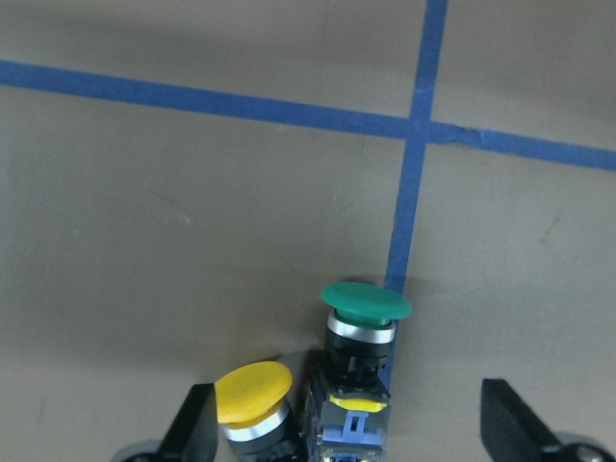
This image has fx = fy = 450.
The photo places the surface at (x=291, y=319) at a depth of 21 cm.
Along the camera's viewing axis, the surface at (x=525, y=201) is 22 cm out.
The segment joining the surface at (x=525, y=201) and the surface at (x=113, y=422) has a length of 22 cm.
